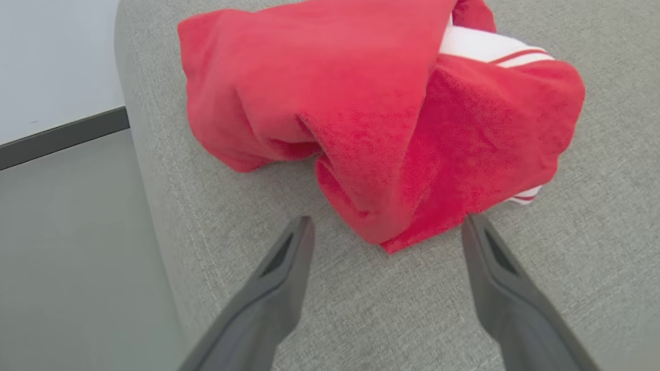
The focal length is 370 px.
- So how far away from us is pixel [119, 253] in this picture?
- approx. 51.5 cm
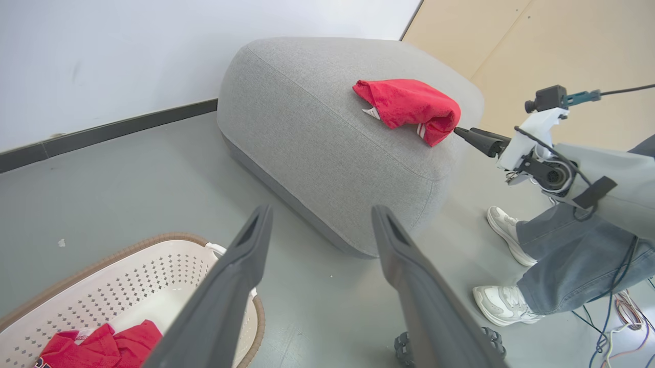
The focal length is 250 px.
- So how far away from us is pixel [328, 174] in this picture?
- approx. 50.0 cm
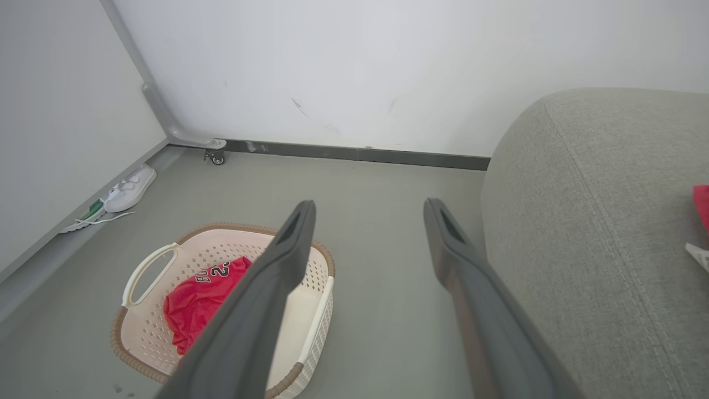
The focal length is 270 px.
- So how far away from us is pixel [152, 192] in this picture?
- approx. 77.8 cm
